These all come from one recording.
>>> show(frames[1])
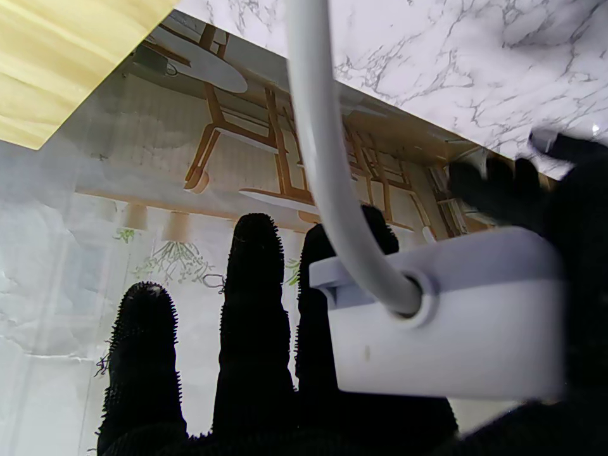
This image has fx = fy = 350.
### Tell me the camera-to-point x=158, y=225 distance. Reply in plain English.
Looks like 20.9 inches.

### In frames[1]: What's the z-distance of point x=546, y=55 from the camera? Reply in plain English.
Depth: 15.2 inches.

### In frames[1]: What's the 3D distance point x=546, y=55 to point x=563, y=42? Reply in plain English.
0.9 inches or so.

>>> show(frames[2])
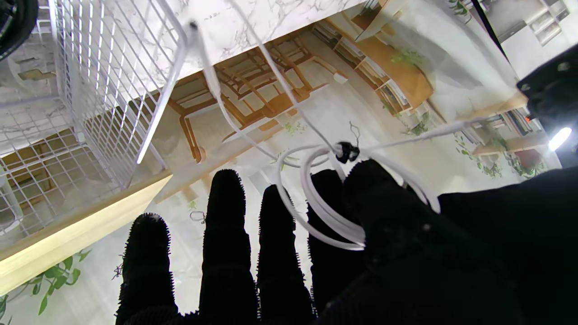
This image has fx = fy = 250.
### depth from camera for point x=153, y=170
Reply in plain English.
Point x=153, y=170 sits about 25.2 inches away.

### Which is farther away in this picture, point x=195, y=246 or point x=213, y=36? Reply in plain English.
Farther: point x=195, y=246

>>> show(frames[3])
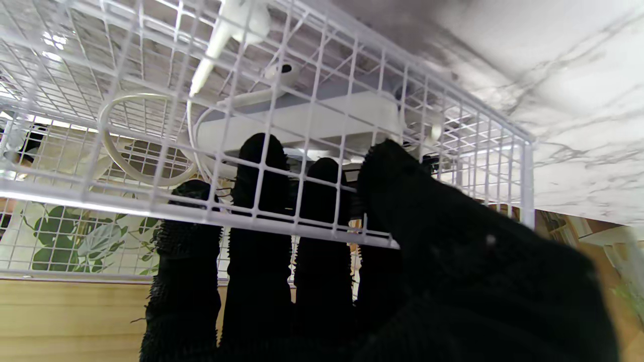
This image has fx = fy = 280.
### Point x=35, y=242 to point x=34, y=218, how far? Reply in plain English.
Best guess: 2.0 inches.

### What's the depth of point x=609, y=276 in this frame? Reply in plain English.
Depth: 33.0 inches.

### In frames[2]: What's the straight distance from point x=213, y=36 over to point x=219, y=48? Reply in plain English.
Straight line: 1.8 inches.

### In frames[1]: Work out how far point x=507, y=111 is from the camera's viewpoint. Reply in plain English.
Roughly 19.5 inches from the viewpoint.

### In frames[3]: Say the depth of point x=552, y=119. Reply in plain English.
Approximately 7.7 inches.

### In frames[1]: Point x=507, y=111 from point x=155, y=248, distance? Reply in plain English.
Looks like 22.0 inches.

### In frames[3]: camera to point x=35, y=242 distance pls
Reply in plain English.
About 20.9 inches.

